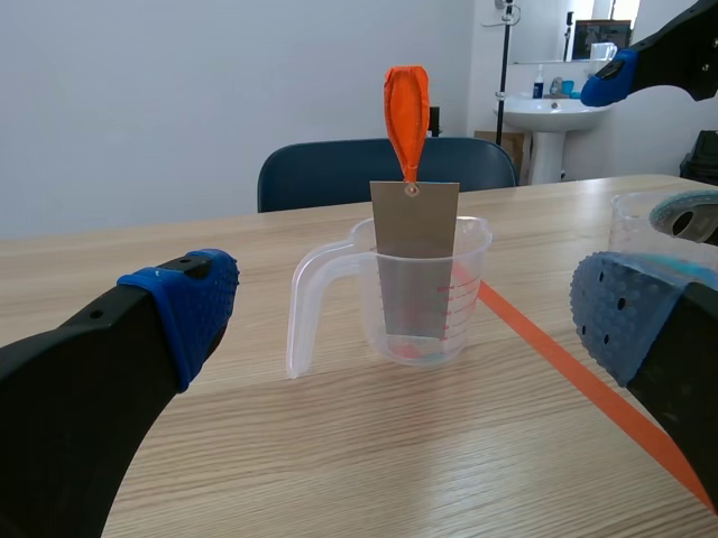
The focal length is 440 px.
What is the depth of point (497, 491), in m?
0.212
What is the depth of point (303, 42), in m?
1.344
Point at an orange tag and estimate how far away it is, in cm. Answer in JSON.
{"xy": [407, 81], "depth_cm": 17.2}
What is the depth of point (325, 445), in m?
0.241
